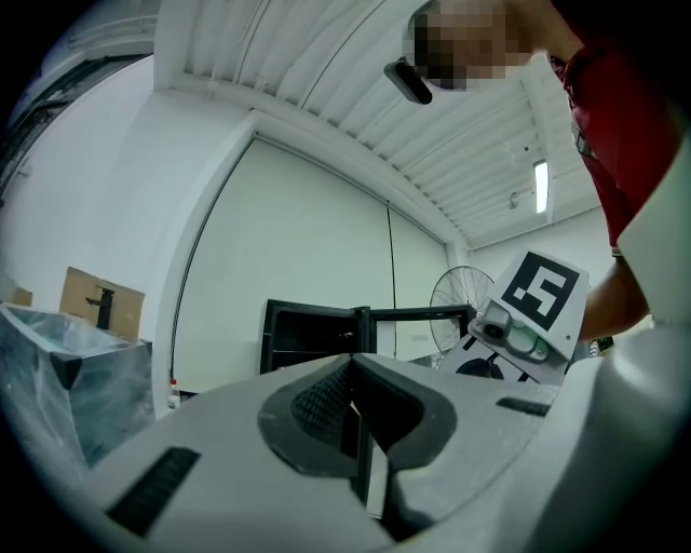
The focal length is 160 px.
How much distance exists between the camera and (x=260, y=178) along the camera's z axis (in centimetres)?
114.0

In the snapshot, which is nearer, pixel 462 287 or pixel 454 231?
pixel 462 287

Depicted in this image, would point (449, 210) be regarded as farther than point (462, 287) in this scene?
Yes

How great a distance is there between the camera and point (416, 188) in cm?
210.7

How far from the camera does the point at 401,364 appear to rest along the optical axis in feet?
0.287

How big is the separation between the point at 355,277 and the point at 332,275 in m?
0.244

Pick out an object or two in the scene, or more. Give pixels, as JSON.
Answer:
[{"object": "mini fridge", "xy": [325, 335]}]

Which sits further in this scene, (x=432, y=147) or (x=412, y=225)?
(x=412, y=225)

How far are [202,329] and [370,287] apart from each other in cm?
134.6

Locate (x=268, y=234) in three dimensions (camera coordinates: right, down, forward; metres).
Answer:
(-0.570, -0.297, 1.095)

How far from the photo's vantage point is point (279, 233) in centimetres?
114.6

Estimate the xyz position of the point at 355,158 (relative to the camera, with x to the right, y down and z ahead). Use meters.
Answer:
(0.094, -1.275, 1.539)

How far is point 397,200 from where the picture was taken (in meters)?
2.018

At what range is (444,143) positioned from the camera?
1397mm

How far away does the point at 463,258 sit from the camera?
291.0 centimetres

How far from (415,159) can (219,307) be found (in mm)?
2446

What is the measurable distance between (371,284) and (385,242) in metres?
0.584

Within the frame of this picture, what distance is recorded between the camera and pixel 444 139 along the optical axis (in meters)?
1.358
